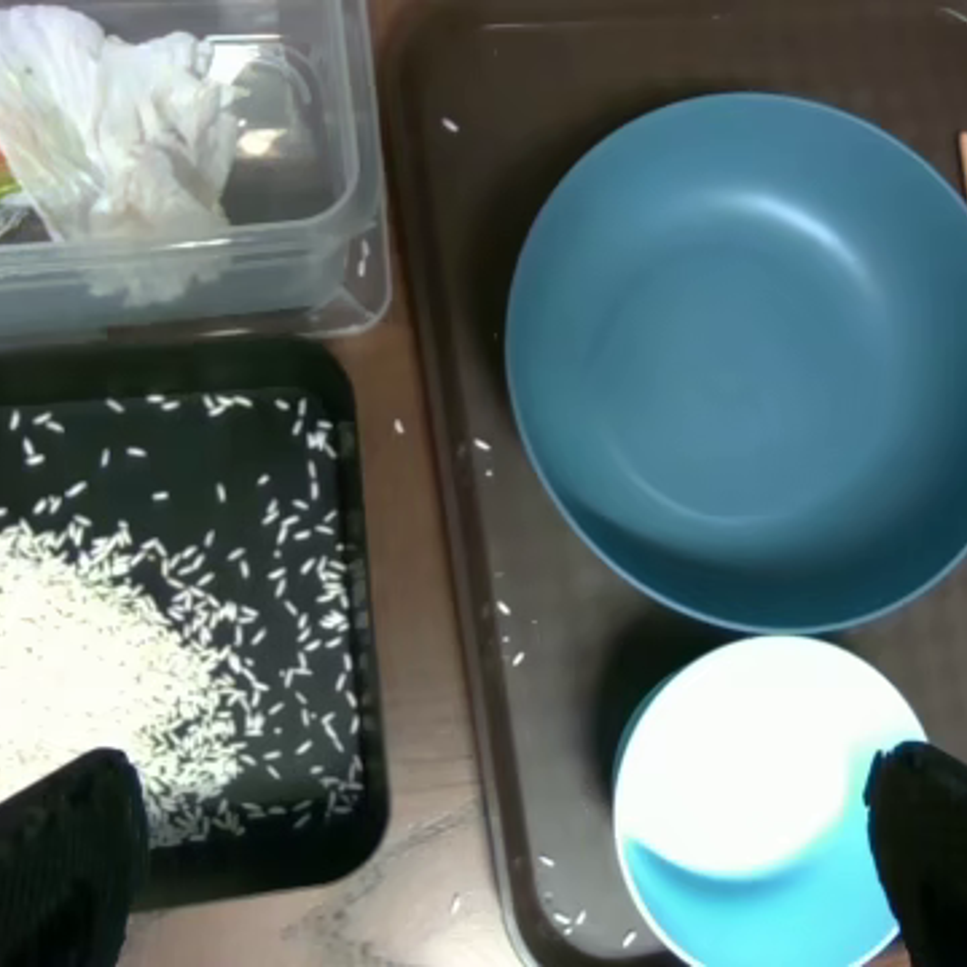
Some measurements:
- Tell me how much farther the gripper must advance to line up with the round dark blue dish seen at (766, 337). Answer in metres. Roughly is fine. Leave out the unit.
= 0.28
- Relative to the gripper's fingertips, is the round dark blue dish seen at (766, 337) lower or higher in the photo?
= higher
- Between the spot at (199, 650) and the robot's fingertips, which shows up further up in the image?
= the spot at (199, 650)
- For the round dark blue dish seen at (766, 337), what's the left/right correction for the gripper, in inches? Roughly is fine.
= right by 4
